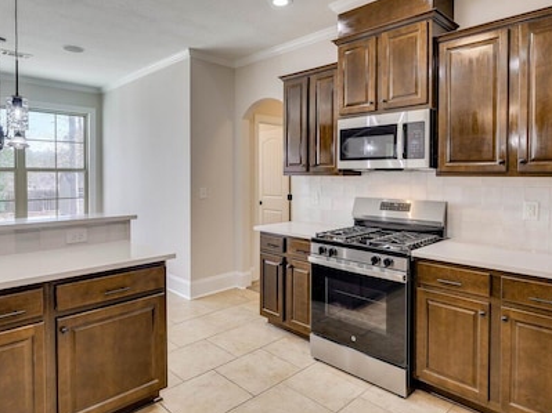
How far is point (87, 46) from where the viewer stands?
419 centimetres

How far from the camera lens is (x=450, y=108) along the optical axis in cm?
252

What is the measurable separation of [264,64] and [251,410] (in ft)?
11.3

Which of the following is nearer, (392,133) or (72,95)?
(392,133)

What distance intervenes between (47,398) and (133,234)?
3.56 meters

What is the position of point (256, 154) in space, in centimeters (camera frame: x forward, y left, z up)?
(498, 25, 69)

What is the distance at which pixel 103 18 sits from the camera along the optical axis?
135 inches

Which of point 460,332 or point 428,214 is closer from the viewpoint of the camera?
point 460,332

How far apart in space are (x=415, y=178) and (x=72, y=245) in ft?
8.27

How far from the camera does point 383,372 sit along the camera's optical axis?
8.50 ft

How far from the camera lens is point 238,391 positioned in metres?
2.61

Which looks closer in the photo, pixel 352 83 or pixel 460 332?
pixel 460 332

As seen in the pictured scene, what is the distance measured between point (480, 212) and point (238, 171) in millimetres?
2806

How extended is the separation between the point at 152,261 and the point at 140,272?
0.29 ft

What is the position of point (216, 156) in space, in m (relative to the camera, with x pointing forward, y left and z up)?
(4.61, 0.70, 0.60)

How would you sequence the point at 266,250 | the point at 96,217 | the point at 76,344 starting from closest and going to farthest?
the point at 76,344
the point at 96,217
the point at 266,250

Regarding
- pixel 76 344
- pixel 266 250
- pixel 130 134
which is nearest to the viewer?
pixel 76 344

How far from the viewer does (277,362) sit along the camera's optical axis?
9.83ft

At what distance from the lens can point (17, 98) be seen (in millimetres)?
2755

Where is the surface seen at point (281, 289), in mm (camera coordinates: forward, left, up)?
(3409, -50, -705)

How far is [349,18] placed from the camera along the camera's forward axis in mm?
2993

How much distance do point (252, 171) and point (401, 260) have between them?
9.12 ft

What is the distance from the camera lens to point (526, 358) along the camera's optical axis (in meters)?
2.07
